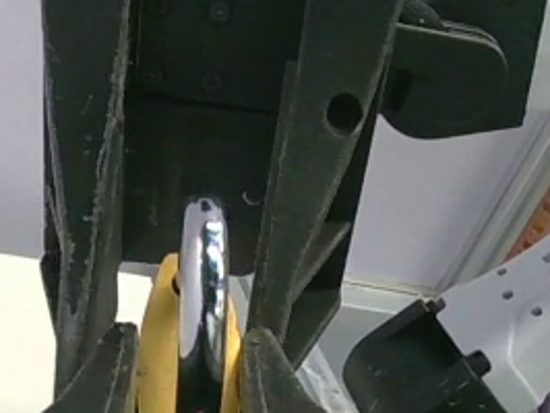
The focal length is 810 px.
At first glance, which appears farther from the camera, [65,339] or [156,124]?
[156,124]

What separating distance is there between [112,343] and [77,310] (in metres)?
0.036

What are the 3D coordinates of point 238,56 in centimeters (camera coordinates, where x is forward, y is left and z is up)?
(19.4, 0.9, 3.6)

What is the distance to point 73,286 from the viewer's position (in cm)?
16.3

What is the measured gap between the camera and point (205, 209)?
110 millimetres

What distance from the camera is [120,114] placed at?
6.91 inches

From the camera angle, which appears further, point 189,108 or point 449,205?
point 449,205

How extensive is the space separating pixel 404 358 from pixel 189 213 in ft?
1.143

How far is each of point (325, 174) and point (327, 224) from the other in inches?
1.29

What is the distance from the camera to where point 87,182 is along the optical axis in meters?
0.171

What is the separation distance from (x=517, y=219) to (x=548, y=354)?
0.422 metres

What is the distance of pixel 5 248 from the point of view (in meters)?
0.674

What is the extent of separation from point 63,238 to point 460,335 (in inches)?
11.80

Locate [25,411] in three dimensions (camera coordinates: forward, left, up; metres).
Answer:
(0.473, 0.151, -0.125)

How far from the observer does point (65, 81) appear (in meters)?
0.174

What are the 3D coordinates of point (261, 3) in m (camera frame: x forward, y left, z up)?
(0.187, 0.003, 0.047)

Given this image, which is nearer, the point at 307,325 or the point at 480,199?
the point at 307,325

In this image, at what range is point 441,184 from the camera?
2.607ft

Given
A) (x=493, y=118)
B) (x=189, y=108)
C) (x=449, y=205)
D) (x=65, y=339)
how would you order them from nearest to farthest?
(x=65, y=339) < (x=189, y=108) < (x=493, y=118) < (x=449, y=205)

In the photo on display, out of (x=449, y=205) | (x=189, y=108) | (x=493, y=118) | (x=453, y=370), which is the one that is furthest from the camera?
(x=449, y=205)

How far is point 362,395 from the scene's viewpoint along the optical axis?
0.449 metres

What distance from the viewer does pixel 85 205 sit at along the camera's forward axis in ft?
0.555
